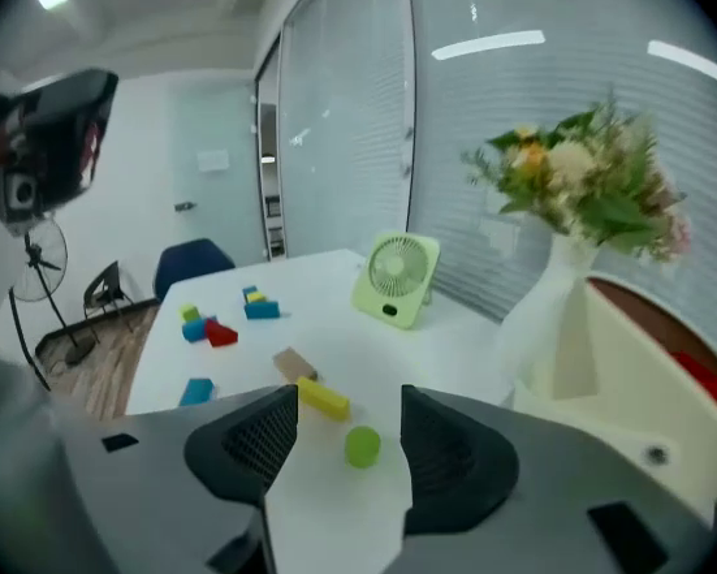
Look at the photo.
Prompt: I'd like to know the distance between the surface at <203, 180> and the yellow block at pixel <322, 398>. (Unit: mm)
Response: 2280

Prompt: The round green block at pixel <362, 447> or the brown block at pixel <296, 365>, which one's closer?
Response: round green block

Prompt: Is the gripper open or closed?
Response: The gripper is open.

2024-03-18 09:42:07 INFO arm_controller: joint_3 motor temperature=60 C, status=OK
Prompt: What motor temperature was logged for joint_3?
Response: The logged motor temperature for joint_3 was 60 C.

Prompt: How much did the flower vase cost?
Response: The photo can't show what the vase cost, so I can't tell.

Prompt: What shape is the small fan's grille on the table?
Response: Round, like a circle.

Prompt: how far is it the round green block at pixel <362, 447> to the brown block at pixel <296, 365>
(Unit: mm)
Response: 130

